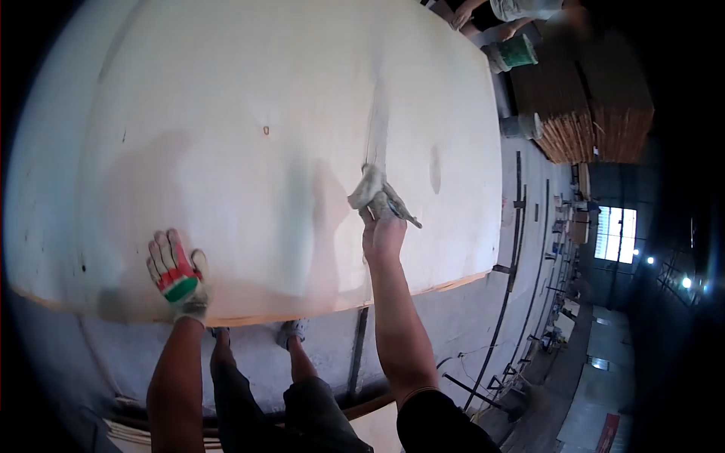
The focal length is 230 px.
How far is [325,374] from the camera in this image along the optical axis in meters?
1.30

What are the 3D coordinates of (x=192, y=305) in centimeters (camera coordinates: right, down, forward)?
(-33.8, 16.1, 36.5)

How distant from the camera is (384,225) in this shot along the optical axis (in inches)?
16.06

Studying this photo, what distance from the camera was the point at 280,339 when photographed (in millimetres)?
1108

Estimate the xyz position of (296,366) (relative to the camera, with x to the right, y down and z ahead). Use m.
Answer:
(-0.274, 0.633, 0.882)

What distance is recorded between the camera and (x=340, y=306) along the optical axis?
594 mm

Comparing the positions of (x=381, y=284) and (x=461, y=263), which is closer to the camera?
(x=381, y=284)

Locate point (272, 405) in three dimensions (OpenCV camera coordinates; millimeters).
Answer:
(-555, 1170, 1105)

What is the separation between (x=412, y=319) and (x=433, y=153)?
22.17 inches

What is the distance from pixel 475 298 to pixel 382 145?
2.08m

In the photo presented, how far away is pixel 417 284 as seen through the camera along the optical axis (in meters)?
0.74

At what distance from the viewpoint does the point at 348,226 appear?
58.7 centimetres

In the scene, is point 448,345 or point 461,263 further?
point 448,345

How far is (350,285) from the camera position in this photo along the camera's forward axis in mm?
605

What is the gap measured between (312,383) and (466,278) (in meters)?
0.74

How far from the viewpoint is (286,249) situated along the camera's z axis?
0.51 m

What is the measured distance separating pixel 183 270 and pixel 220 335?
0.71m

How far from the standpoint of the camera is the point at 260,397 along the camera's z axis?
106.2 cm

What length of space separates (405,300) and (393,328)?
55 millimetres

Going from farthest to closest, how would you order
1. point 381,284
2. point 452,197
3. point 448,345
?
1. point 448,345
2. point 452,197
3. point 381,284

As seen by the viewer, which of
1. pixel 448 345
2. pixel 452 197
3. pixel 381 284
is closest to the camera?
pixel 381 284

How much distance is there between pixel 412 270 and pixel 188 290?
25.11 inches
